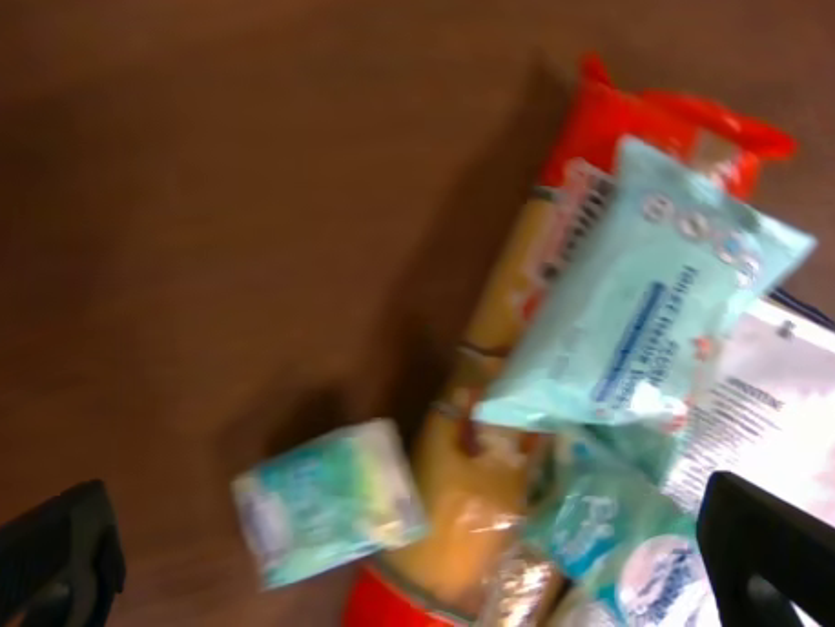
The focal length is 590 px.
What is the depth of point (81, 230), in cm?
31.2
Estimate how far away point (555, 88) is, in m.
0.296
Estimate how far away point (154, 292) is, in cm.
30.7
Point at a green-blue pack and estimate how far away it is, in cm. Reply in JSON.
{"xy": [684, 254], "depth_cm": 22.4}
